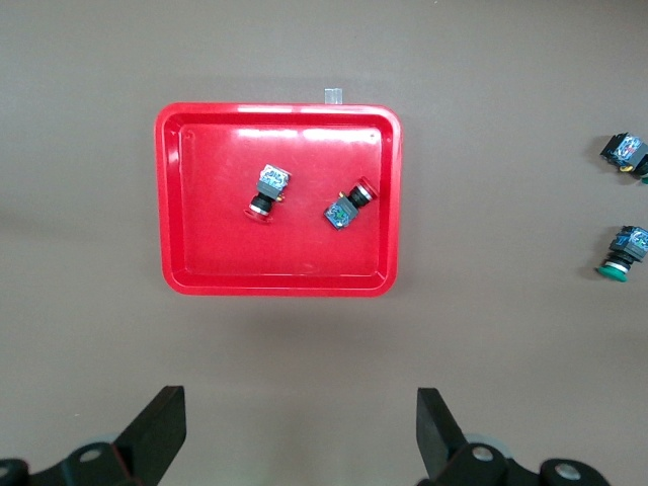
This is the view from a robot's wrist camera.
How far into the scene is point 50,389, counting from the camera?
=> About 0.616 meters.
Distance of point 308,429 from the lens?
=> Looks like 0.630 meters.
Give me the direct distance from point 228,279 to point 308,429.
=> That's roughly 0.277 meters.
